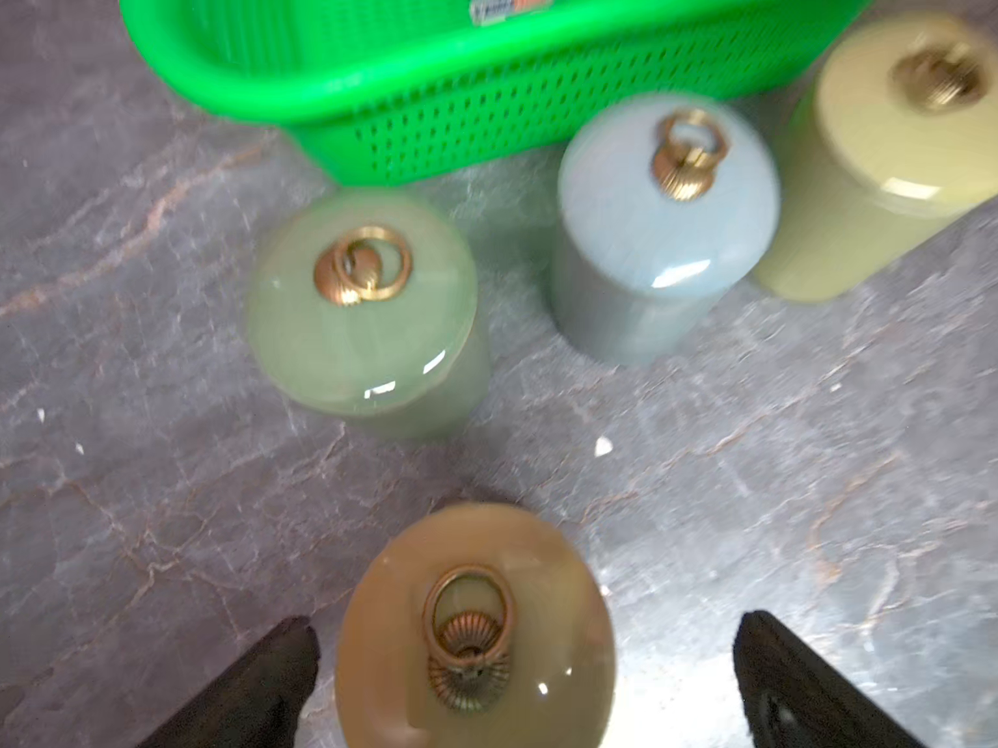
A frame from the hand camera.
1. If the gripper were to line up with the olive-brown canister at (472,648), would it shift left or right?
left
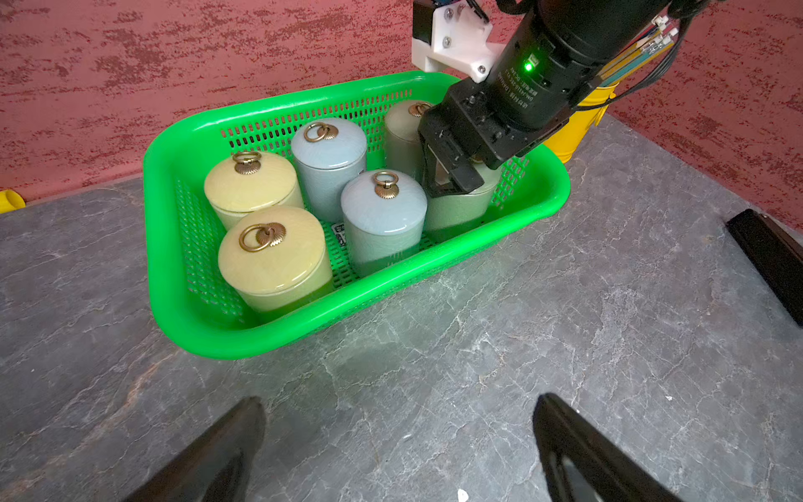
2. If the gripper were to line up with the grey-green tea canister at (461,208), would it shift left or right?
right
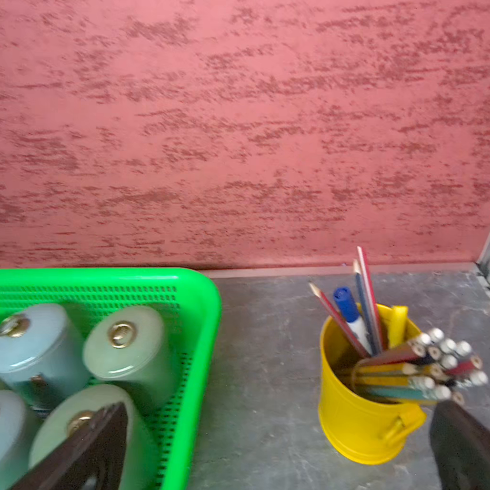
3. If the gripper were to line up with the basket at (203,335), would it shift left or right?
left
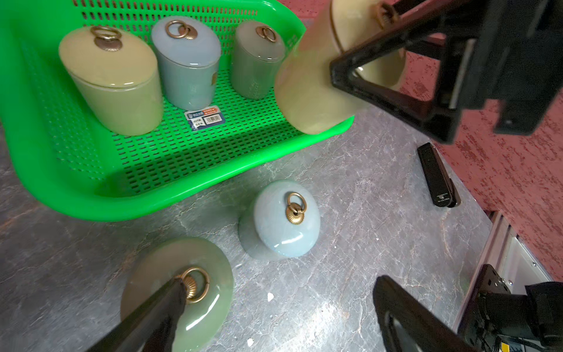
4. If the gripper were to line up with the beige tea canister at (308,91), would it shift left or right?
right
